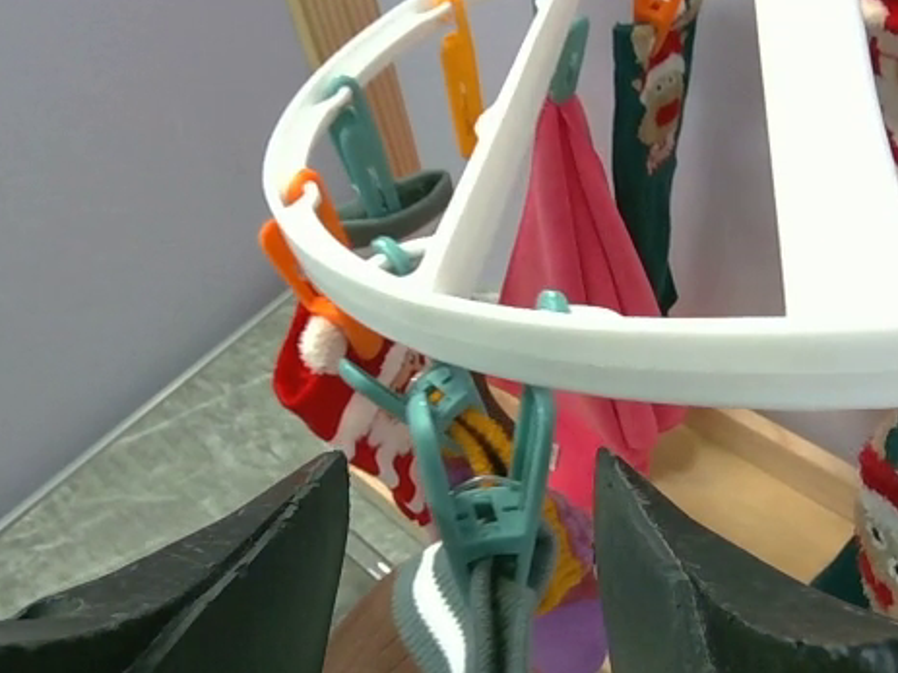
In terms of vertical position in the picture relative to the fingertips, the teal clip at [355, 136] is further up.
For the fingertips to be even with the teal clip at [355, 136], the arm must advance 18.5 centimeters.
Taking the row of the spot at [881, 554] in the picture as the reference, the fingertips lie above it.
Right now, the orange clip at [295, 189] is 11.1 centimeters from the gripper tips.
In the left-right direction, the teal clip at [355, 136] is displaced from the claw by 5.1 centimeters left.
